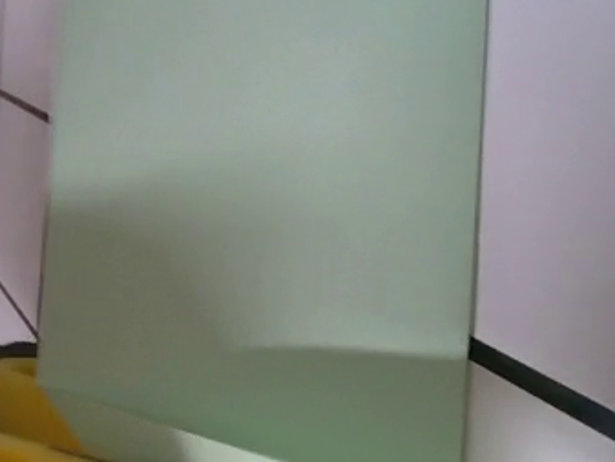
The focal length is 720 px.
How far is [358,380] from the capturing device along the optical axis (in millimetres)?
147

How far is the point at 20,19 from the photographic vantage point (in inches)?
13.97

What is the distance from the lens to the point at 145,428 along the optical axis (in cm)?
14.4

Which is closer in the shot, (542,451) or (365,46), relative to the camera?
(542,451)

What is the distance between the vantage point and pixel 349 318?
0.491ft

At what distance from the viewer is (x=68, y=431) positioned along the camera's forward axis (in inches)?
6.09

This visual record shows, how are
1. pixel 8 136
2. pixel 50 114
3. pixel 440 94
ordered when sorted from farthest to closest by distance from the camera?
1. pixel 8 136
2. pixel 50 114
3. pixel 440 94

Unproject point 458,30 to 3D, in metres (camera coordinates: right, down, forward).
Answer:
(0.026, -0.034, 0.128)

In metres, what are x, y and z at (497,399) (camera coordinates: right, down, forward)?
(0.032, 0.028, 0.118)

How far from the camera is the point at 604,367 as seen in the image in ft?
0.338

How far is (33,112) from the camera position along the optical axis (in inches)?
13.36

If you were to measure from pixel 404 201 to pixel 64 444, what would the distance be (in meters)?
0.091

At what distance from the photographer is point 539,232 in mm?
113

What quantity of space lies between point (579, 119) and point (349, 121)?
0.177 ft

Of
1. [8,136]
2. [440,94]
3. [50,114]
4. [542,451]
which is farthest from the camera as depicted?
[8,136]

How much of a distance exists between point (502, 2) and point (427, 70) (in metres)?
0.018

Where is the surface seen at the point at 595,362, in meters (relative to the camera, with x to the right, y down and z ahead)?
(0.042, 0.019, 0.104)

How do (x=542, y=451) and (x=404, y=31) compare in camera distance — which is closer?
(x=542, y=451)

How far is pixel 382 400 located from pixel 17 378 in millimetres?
84

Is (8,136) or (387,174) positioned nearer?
(387,174)

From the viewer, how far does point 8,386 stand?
16.1cm

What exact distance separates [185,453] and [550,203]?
8.3cm
